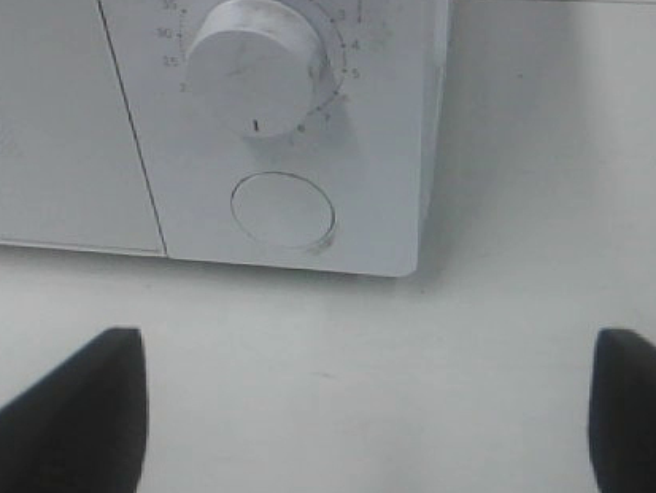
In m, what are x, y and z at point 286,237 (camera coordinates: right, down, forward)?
(-0.014, -0.003, 0.280)

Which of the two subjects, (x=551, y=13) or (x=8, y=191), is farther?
(x=551, y=13)

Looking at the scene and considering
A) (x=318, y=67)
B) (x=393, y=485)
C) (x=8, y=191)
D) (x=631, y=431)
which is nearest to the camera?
(x=631, y=431)

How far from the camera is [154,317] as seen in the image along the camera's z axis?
0.989 ft

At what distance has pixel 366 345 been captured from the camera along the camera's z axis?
287mm

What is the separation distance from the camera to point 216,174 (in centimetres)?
26.5

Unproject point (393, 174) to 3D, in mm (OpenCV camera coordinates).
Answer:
(21, -23, 252)

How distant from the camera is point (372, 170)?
0.252m

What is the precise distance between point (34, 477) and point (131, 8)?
0.557 feet

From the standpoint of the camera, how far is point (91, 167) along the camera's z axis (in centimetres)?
27.4

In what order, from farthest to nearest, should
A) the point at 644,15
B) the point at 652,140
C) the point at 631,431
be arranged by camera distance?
the point at 644,15
the point at 652,140
the point at 631,431

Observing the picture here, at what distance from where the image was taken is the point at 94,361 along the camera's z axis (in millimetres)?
105

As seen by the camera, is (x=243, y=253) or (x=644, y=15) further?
(x=644, y=15)

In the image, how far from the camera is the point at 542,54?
42.1cm

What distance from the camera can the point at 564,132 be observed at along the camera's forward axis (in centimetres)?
37.1

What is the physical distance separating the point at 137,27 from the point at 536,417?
17.5cm

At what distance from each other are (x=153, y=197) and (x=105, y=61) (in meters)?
0.055

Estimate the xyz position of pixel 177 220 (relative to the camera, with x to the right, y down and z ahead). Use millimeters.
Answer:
(-53, -10, 284)

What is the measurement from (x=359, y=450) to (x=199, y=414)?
55mm

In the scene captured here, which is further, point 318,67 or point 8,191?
point 8,191

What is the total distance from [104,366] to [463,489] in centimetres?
17.0

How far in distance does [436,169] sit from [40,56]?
0.583 feet

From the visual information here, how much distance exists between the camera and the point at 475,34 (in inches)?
17.30
